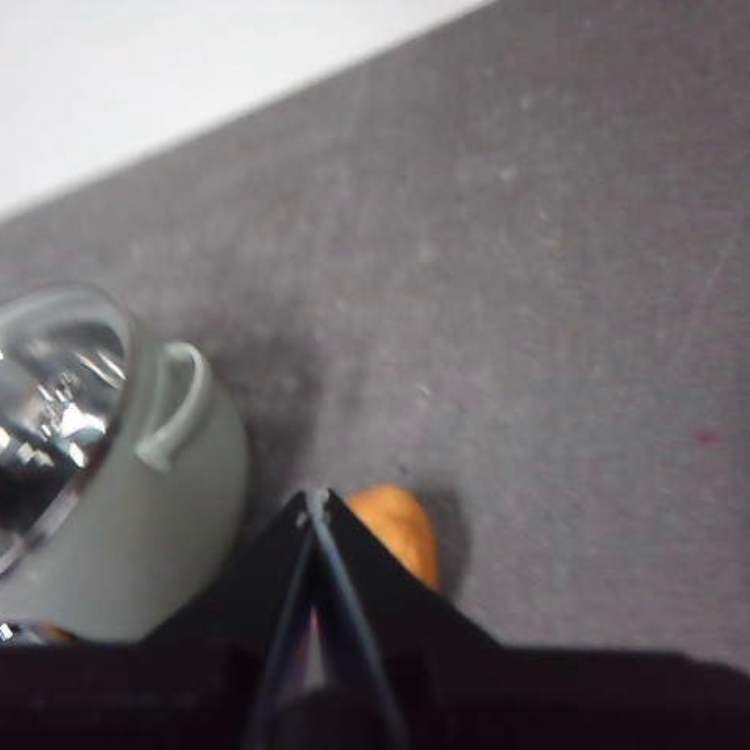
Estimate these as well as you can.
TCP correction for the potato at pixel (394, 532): right 1.5 inches and down 4.9 inches
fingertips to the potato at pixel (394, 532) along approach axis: 6.9 inches
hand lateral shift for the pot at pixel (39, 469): left 7.6 inches
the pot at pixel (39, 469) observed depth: 19.6 inches
